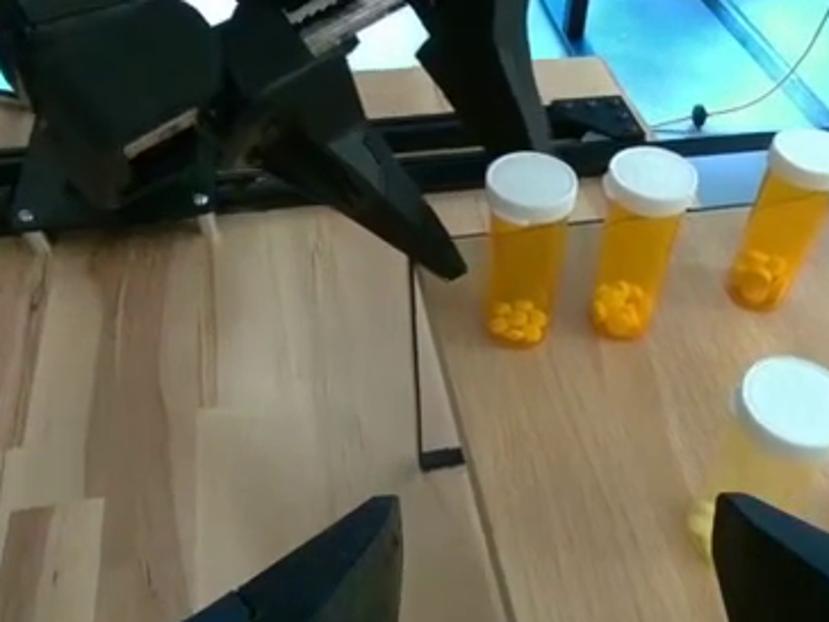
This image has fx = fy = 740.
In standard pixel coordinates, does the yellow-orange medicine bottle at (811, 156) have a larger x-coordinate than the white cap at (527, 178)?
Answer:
Yes
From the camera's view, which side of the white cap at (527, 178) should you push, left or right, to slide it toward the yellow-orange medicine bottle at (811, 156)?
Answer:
Left
